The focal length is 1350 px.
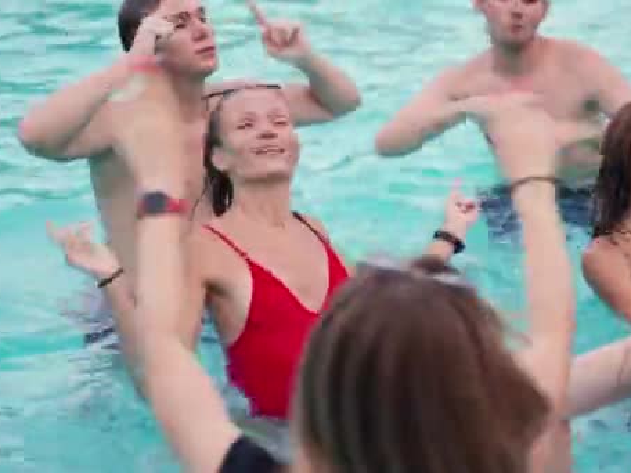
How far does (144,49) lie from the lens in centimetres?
325

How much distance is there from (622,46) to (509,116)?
20.6 feet

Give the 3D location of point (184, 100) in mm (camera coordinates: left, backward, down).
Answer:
(411, -4252, -428)

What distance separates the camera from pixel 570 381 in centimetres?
265

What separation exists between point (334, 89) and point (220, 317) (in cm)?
106

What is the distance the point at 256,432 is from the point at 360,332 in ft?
5.28

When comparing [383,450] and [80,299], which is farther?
[80,299]

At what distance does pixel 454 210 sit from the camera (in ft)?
10.9

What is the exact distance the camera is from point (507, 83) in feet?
16.5

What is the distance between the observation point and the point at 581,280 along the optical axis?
537 cm

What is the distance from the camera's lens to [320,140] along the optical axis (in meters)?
7.32

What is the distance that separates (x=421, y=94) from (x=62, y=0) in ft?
18.9

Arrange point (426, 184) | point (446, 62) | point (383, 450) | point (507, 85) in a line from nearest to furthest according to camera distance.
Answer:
point (383, 450) → point (507, 85) → point (426, 184) → point (446, 62)

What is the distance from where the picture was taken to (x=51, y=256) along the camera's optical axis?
595 cm

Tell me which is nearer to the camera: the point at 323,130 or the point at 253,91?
the point at 253,91

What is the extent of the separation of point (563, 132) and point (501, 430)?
43.3 inches

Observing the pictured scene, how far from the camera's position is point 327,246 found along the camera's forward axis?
3.60 meters

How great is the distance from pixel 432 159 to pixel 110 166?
300 cm

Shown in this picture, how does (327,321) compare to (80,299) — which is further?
(80,299)

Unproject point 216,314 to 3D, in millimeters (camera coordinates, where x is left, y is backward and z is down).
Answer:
(246, -3362, 194)

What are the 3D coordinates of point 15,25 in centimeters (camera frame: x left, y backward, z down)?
(205, -932, -145)

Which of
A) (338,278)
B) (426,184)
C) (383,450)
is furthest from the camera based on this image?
(426,184)

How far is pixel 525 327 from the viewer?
228 cm
